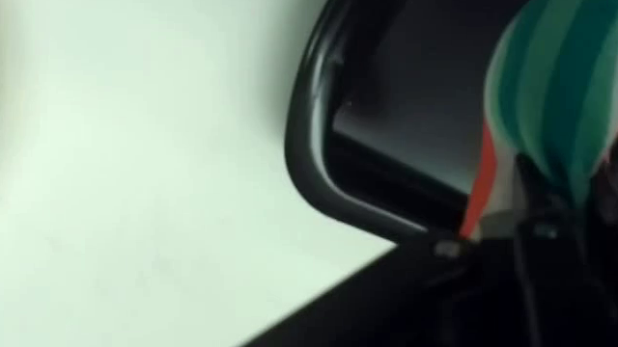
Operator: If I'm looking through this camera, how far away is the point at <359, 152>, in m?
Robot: Approx. 0.274m
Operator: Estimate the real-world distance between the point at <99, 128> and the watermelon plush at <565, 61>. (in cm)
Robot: Approx. 16.7cm
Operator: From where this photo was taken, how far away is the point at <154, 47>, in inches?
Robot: Approx. 9.9in
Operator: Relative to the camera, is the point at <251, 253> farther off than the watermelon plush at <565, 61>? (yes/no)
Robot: Yes
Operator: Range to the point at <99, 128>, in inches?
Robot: Approx. 10.3in
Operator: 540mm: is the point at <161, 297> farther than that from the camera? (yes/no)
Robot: No
